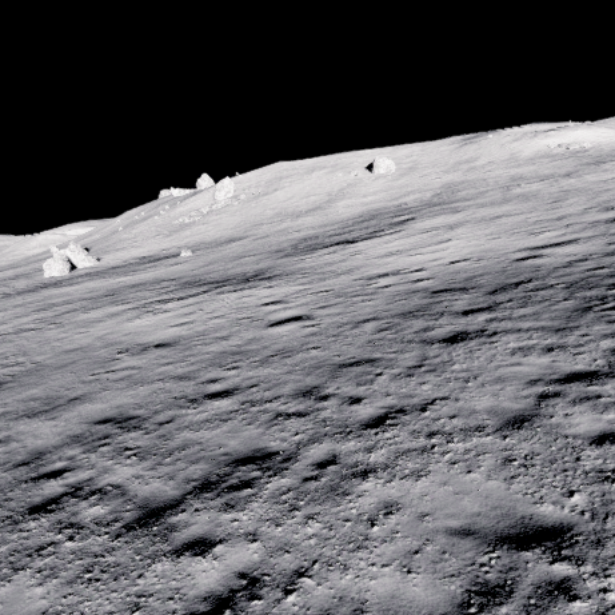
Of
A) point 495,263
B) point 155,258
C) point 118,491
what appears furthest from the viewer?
point 155,258

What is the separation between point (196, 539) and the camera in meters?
5.29

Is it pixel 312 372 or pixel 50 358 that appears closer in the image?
pixel 312 372

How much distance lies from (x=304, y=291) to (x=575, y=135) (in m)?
56.7

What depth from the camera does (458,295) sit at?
46.7ft

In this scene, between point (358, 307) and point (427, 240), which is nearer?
point (358, 307)

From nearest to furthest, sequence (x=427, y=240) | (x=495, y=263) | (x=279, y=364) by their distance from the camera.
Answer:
(x=279, y=364), (x=495, y=263), (x=427, y=240)

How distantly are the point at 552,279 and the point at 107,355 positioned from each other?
49.6 feet

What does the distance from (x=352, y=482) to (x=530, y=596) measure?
8.27 ft

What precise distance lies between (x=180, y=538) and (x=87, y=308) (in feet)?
74.8

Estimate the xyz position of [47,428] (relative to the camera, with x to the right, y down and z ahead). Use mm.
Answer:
(-6215, 2899, 9593)

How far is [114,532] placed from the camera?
566 centimetres

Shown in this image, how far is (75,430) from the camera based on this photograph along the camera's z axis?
30.4ft

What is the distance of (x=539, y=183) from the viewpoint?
39892 mm

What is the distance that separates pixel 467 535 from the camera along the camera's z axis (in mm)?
4713

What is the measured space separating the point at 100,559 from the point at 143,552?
0.59 m

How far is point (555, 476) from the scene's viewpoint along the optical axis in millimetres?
5423

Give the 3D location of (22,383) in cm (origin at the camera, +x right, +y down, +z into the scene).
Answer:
(-952, 254, 1350)

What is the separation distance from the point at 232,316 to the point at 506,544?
44.5ft

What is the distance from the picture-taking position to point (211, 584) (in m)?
4.55

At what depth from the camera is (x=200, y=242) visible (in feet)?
162

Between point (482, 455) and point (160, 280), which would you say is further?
point (160, 280)

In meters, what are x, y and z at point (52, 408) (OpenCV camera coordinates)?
(-6.81, 2.71, 10.80)
